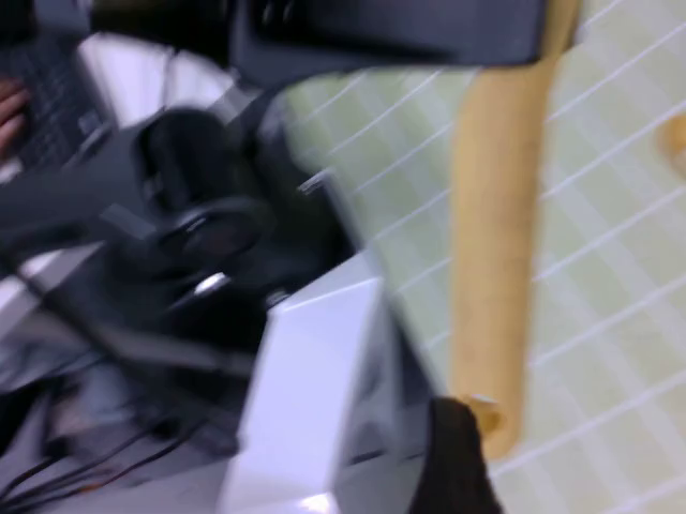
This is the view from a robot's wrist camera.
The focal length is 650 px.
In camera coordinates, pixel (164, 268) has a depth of 16.3 in.
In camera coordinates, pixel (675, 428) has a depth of 15.0 in.
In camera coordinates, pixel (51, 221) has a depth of 15.6 in.
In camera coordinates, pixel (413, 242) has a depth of 19.6 in.
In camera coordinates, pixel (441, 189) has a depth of 19.5 in.
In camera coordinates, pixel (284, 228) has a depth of 18.6 in.
